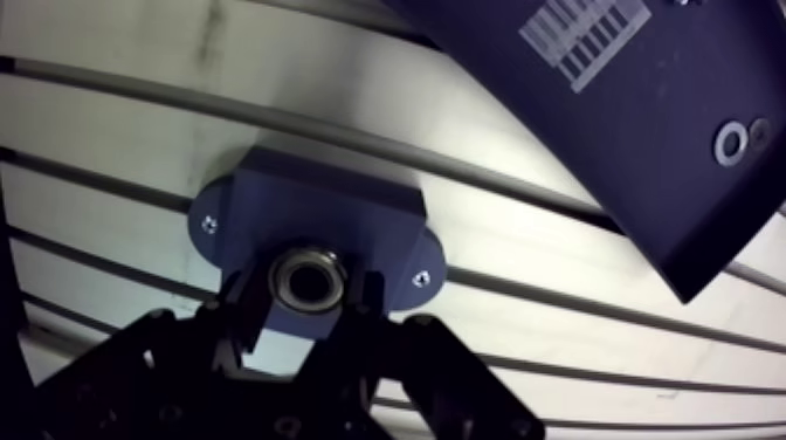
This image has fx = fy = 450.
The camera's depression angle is 62 deg.
